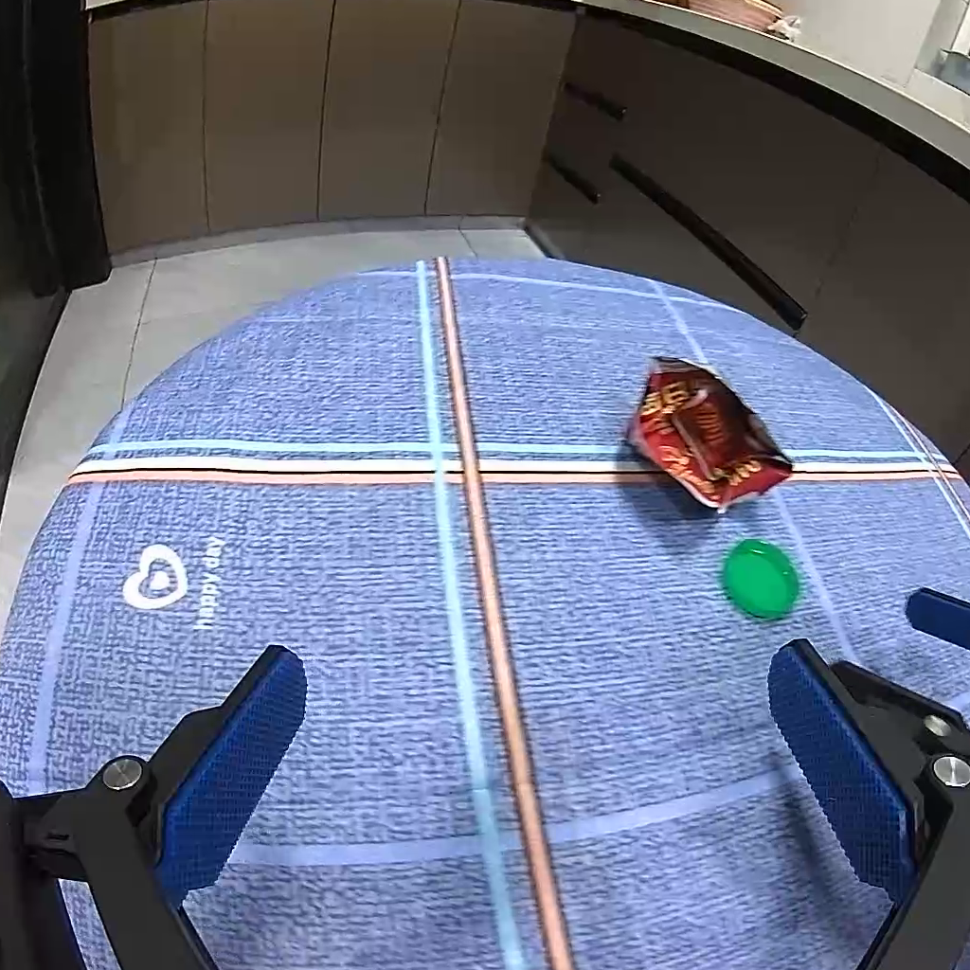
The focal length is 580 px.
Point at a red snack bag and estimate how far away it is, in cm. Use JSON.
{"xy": [690, 427], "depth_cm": 26.8}
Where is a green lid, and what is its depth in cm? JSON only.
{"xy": [758, 577], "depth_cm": 24.8}
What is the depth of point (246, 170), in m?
1.172
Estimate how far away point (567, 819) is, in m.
0.167
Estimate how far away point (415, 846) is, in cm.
15.1
